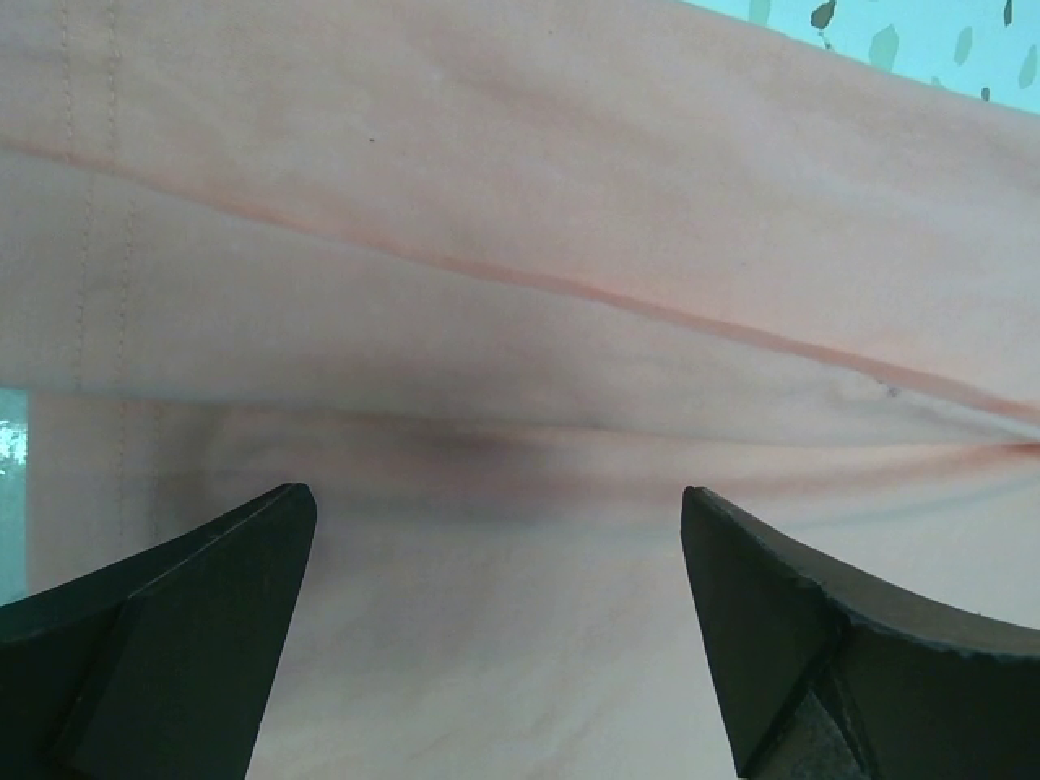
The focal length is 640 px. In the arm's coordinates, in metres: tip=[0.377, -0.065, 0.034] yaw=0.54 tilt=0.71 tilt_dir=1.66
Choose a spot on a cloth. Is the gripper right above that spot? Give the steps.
Cloth: pixel (499, 272)
Spot straight below the gripper: (465, 466)
Error right in the picture ~ 0.009 m
Error up in the picture ~ 0.052 m
Picture right, in the arm's axes = (cos(yaw), sin(yaw)) = (cos(0.54), sin(0.54)) = (0.858, 0.514)
Picture up, in the arm's axes = (-sin(yaw), cos(yaw)) = (-0.514, 0.858)
Move = error right * picture right + error up * picture up = 0.009 * (0.858, 0.514) + 0.052 * (-0.514, 0.858) = (-0.019, 0.049) m
New position = tip + move = (0.377, -0.065) + (-0.019, 0.049) = (0.358, -0.016) m
Length of the move = sqrt((-0.019)**2 + 0.049**2) = 0.053 m
Lined up (within 0.02 m)? 0.053 >= 0.02, so no
